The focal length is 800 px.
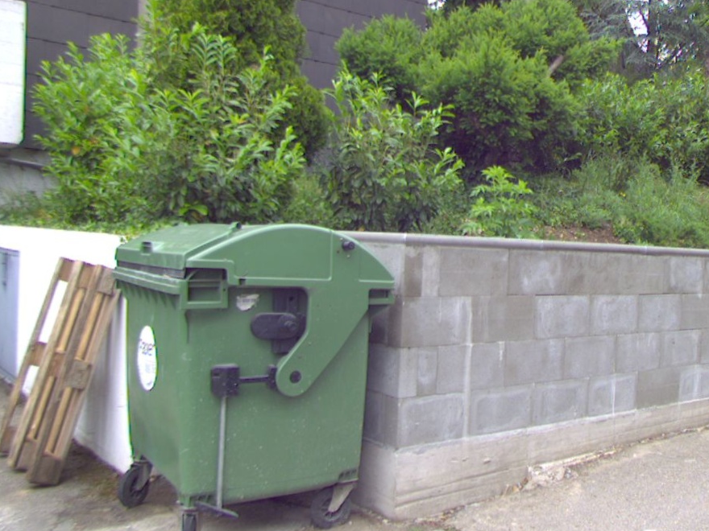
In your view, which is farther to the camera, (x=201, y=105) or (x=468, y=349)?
(x=201, y=105)

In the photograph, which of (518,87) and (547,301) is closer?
(547,301)

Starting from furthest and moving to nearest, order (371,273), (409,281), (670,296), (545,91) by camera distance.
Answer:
(545,91) → (670,296) → (409,281) → (371,273)

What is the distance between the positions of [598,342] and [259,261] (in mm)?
2410

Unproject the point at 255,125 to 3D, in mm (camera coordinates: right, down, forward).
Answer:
(-621, -876, 5346)

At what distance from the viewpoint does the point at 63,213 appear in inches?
306

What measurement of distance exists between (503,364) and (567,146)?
20.5 ft

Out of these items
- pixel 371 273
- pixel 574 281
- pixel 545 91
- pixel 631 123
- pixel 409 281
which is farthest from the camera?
pixel 631 123

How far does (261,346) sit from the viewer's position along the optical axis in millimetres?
3637

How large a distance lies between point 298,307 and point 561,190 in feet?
17.3

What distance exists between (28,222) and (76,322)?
294cm

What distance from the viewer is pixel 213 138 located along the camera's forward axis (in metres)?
5.35

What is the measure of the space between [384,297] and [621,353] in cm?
197

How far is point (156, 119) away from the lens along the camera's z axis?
15.7ft

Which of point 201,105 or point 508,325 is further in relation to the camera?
point 201,105

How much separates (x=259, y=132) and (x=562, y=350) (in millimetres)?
2404

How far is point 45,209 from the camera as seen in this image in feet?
25.4

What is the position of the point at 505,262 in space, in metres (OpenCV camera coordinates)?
(0.85, -0.01, 4.42)

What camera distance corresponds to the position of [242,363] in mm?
3529

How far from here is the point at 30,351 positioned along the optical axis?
5228 mm

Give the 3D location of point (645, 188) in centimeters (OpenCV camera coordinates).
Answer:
(336, -86, 887)

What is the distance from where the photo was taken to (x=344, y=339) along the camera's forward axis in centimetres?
372

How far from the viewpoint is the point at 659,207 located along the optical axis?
8091mm
